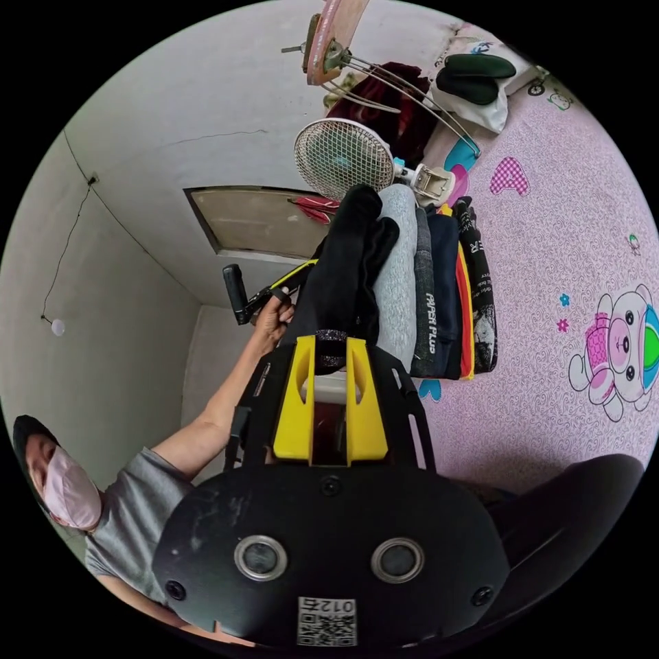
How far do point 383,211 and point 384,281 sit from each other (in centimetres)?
14.1

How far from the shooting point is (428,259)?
25.4 cm

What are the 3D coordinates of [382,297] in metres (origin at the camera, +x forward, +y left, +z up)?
(0.231, -0.062, 0.050)

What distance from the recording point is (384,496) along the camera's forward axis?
0.138 ft

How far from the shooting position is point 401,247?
0.23 meters

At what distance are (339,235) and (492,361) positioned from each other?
0.27m

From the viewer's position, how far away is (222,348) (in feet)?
11.51

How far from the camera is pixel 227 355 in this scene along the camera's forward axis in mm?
3497

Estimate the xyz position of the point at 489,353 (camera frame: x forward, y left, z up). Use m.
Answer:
(0.221, -0.226, -0.023)

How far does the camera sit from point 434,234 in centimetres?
27.5

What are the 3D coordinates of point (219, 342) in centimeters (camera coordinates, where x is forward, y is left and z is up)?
(352.3, 227.2, -8.3)

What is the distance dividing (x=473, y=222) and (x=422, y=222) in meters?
0.10

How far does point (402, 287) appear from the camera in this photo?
0.722 feet

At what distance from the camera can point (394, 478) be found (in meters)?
0.05

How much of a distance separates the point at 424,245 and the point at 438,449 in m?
0.37

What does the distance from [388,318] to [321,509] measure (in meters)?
0.21

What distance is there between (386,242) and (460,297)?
0.17 meters

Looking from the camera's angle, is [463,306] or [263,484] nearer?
[263,484]

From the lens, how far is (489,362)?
0.720ft

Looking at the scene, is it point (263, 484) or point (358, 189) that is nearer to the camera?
point (263, 484)

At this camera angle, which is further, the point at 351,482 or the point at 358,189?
the point at 358,189
